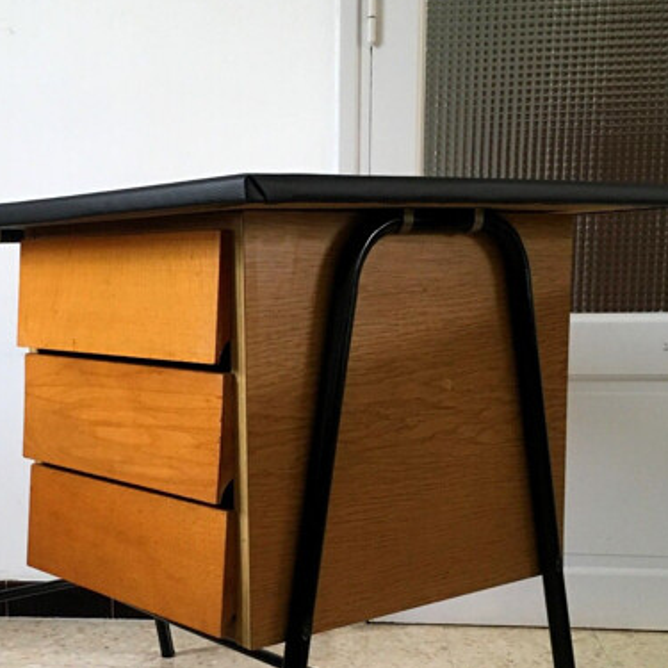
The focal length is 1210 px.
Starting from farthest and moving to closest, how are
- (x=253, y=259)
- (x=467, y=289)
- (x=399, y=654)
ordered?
1. (x=399, y=654)
2. (x=467, y=289)
3. (x=253, y=259)

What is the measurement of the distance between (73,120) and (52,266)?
35.5 inches

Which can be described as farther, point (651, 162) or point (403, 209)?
point (651, 162)

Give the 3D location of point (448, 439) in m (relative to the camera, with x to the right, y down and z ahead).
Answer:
(0.12, 0.11, 1.32)

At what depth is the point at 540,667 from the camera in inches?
83.4

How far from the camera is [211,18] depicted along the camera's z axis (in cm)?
232

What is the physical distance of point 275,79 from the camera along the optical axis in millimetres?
2320

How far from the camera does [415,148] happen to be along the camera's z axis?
2.32 meters

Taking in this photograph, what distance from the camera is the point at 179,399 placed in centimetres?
123

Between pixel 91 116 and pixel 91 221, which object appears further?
pixel 91 116

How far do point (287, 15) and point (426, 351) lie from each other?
121 cm

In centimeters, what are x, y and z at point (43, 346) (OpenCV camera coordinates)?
(-36, 1, 150)

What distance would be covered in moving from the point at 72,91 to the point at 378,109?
1.89ft

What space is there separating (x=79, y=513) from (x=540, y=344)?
580 mm

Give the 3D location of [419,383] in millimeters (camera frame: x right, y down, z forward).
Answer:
(88, 53, 1282)

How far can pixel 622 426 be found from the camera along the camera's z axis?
2.35 meters

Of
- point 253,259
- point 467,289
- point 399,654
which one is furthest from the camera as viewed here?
point 399,654

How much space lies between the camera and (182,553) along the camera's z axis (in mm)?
1226

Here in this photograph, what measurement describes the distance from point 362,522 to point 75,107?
1.36m

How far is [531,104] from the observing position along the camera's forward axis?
2323 millimetres

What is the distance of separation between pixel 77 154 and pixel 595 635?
52.9 inches

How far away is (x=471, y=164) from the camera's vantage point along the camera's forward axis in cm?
233

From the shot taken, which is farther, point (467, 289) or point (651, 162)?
point (651, 162)
